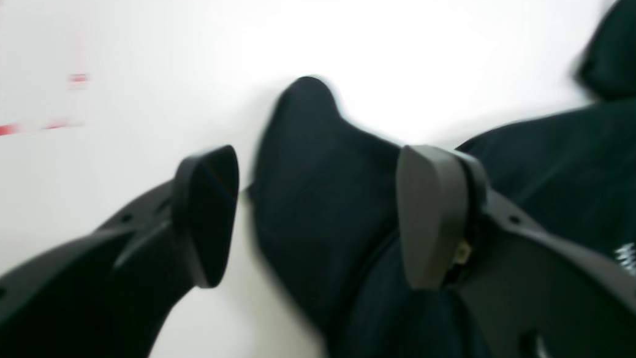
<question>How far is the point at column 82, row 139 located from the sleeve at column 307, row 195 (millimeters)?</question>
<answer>174 millimeters</answer>
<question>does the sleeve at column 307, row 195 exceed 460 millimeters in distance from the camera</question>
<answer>no</answer>
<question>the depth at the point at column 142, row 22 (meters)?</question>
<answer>0.275 meters</answer>
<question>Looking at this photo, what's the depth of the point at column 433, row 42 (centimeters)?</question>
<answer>27.2 centimeters</answer>
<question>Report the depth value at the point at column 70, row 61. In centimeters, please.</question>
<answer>26.6 centimeters</answer>
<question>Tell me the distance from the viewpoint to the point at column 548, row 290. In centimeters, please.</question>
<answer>6.2 centimeters</answer>
